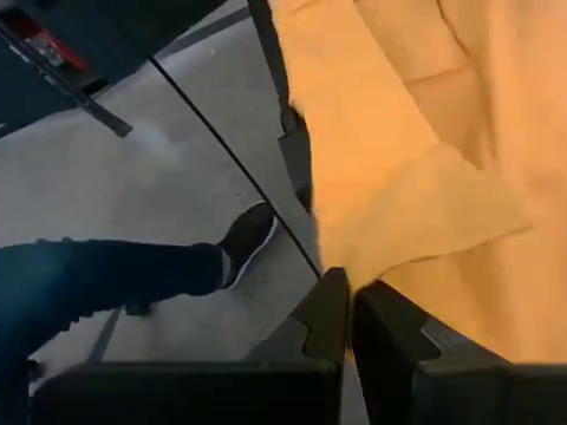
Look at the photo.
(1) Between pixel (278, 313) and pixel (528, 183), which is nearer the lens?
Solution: That would be pixel (528, 183).
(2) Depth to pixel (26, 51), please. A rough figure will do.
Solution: Somewhere near 4 ft.
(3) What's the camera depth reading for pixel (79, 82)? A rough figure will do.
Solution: Roughly 5 ft.
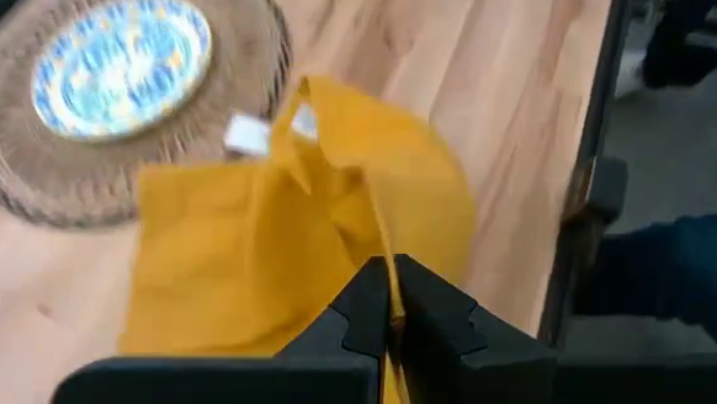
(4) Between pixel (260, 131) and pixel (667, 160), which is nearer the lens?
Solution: That would be pixel (260, 131).
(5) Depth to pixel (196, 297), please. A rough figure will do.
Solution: Somewhere near 1 ft.
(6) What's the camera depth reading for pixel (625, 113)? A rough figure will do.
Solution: Roughly 4 ft.
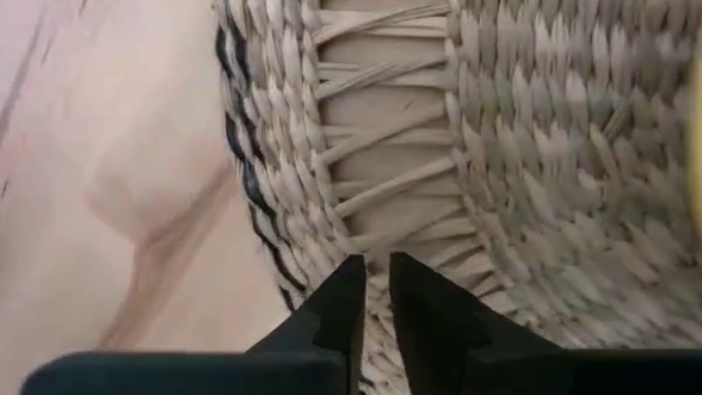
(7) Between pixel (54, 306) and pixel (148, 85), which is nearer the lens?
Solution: That would be pixel (148, 85).
